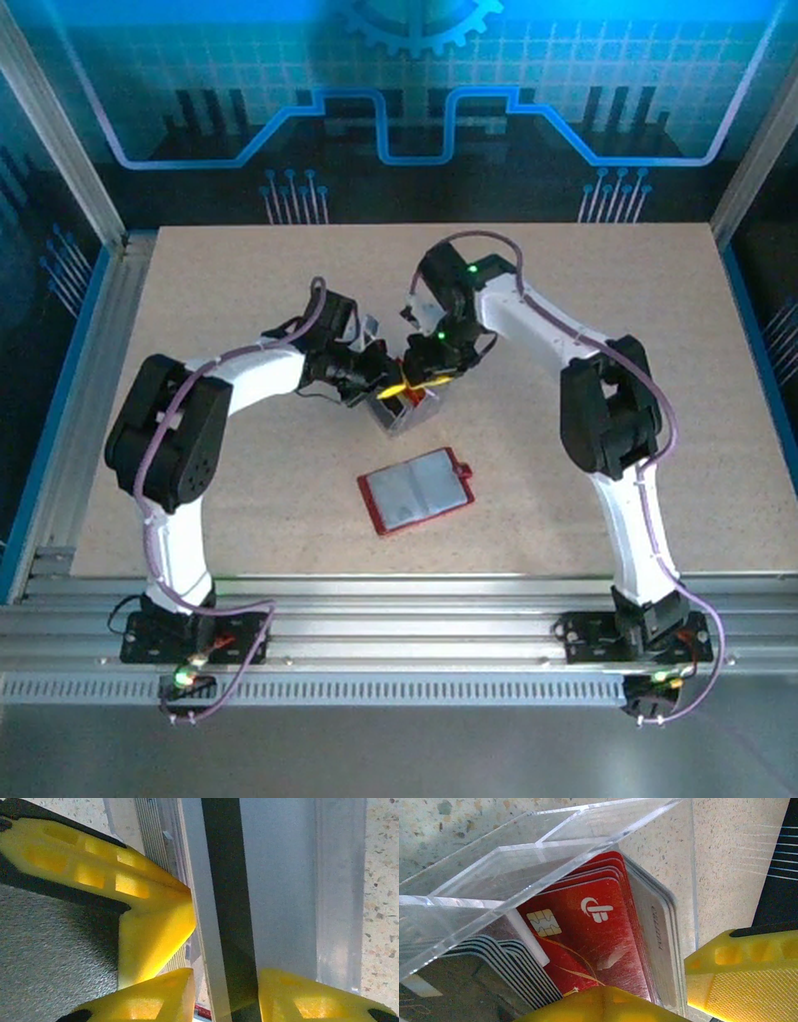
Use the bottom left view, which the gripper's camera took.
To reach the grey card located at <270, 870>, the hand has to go right.
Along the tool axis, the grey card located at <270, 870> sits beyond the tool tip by 15 millimeters.
